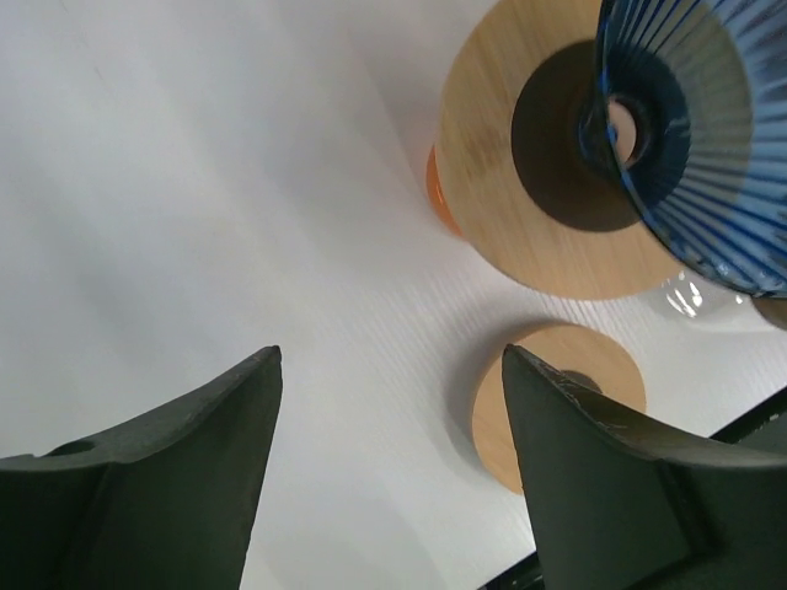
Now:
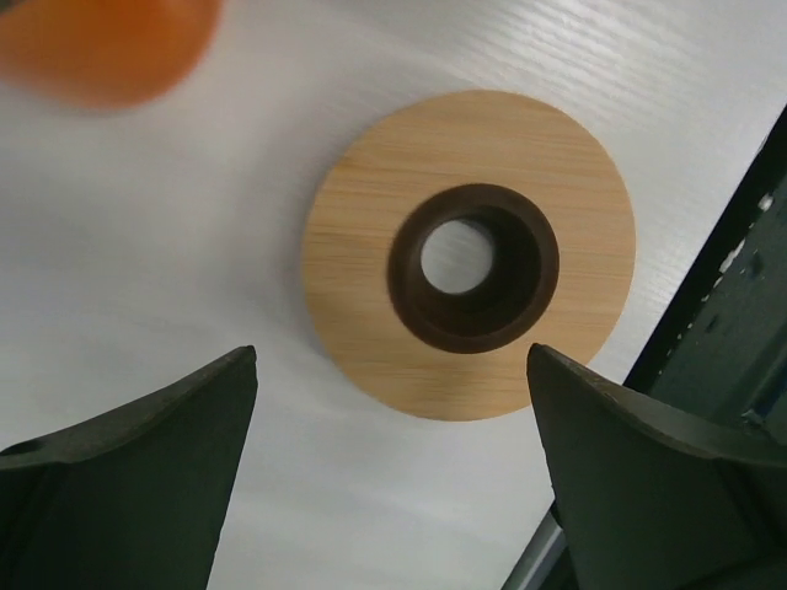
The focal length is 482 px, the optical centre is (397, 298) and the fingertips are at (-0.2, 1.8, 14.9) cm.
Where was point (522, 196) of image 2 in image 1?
[596, 383]
